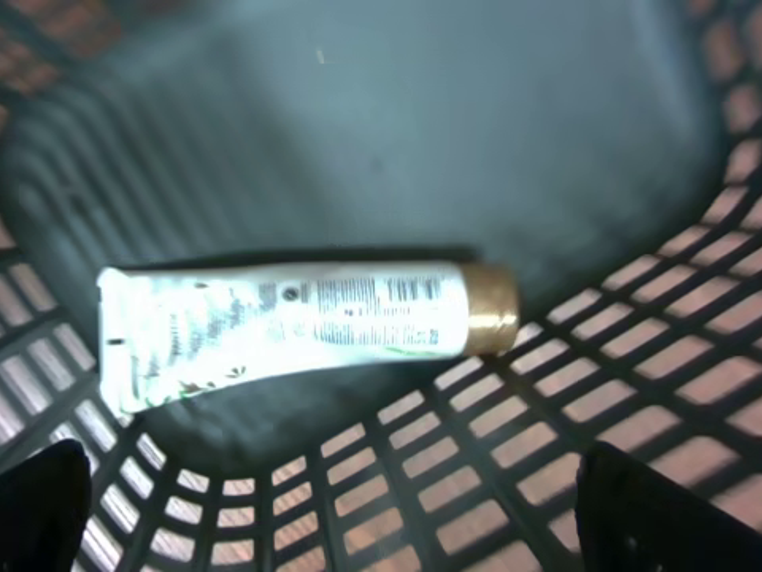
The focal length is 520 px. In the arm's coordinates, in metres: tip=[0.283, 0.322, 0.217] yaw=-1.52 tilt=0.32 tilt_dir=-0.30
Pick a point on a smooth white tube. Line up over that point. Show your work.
Smooth white tube: pixel (294, 324)
Spot straight below the gripper: (288, 306)
Offset right in the picture ≈ 0.002 m
Offset up in the picture ≈ -0.010 m
Picture right, in the arm's axes = (cos(yaw), sin(yaw)) = (cos(-1.52), sin(-1.52)) = (0.051, -0.999)
Picture up, in the arm's axes = (-sin(yaw), cos(yaw)) = (0.999, 0.051)
Move = offset right * picture right + offset up * picture up = 0.002 * (0.051, -0.999) + (-0.010) * (0.999, 0.051) = (-0.010, -0.003) m
Target = tip + move = (0.283, 0.322) + (-0.010, -0.003) = (0.273, 0.319) m
Distance to move = sqrt((-0.010)^2 + (-0.003)^2) = 0.010 m
Lined up to begin with (within 0.02 m)? 0.010 < 0.02, so yes
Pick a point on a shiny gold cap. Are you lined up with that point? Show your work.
Shiny gold cap: pixel (491, 307)
Spot straight below the gripper: (288, 306)
Offset right in the picture ≈ 0.097 m
Offset up in the picture ≈ -0.001 m
Picture right, in the arm's axes = (cos(yaw), sin(yaw)) = (cos(-1.52), sin(-1.52)) = (0.051, -0.999)
Picture up, in the arm's axes = (-sin(yaw), cos(yaw)) = (0.999, 0.051)
Move = offset right * picture right + offset up * picture up = 0.097 * (0.051, -0.999) + (-0.001) * (0.999, 0.051) = (0.004, -0.097) m
Target = tip + move = (0.283, 0.322) + (0.004, -0.097) = (0.287, 0.225) m
Distance to move = sqrt(0.004^2 + (-0.097)^2) = 0.097 m
Lined up (within 0.02 m)? 0.097 >= 0.02, so no
